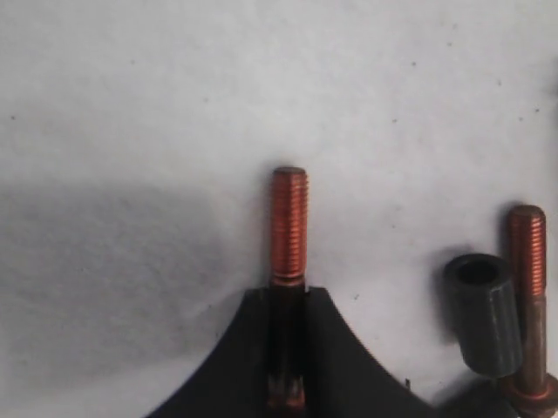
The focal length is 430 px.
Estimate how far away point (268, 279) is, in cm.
12.3
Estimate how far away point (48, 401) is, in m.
0.128
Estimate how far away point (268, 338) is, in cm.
10.9
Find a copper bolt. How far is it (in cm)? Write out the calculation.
Position in the image: (288, 222)
Edge pixels: (287, 286), (289, 167)
Apparent span = sqrt((289 - 287)**2 + (286 - 167)**2) = 119 px
Real span ~ 3.0 cm
Distance from the camera = focal length * real span / apparent span = 430 * 3.0 / 119 = 10.8 cm
